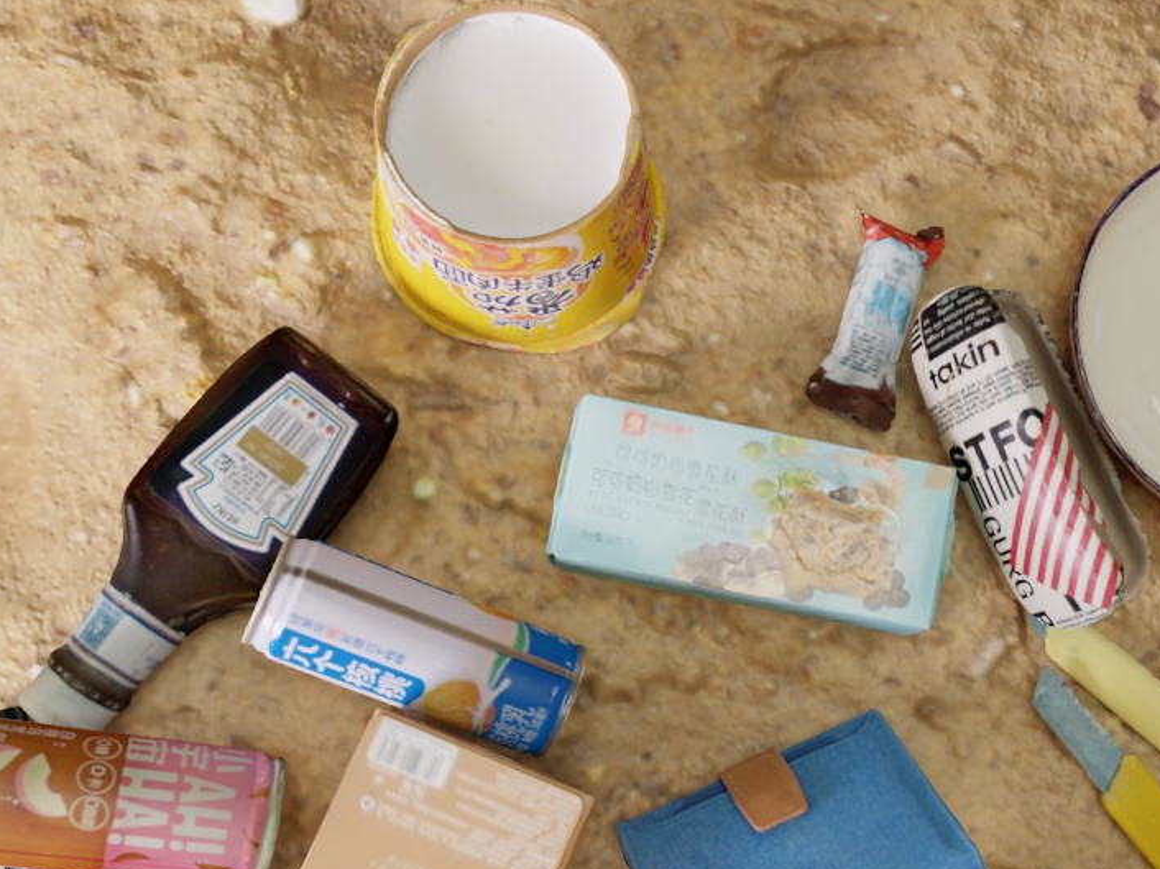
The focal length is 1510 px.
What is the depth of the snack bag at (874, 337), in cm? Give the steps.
Edge pixels: (901, 229), (846, 417)
Physical size ≈ 9.3 cm
Apparent size = √((901 − 846)² + (417 − 229)²) = 196 px
Depth = focal length × physical size ÷ apparent size = 1510 × 9.3 ÷ 196 = 71.6 cm
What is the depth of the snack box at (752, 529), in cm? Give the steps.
Edge pixels: (557, 478), (949, 556)
Physical size ≈ 17.9 cm
Apparent size = √((949 − 557)² + (556 − 478)²) = 400 px
Depth = focal length × physical size ÷ apparent size = 1510 × 17.9 ÷ 400 = 67.6 cm
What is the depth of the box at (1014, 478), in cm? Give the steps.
Edge pixels: (945, 290), (1104, 619)
Physical size ≈ 16.8 cm
Apparent size = √((1104 − 945)² + (619 − 290)²) = 365 px
Depth = focal length × physical size ÷ apparent size = 1510 × 16.8 ÷ 365 = 69.5 cm
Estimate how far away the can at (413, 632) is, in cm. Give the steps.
Edge pixels: (263, 588), (570, 706)
Physical size ≈ 13.9 cm
Apparent size = √((570 − 263)² + (706 − 588)²) = 329 px
Depth = focal length × physical size ÷ apparent size = 1510 × 13.9 ÷ 329 = 63.8 cm
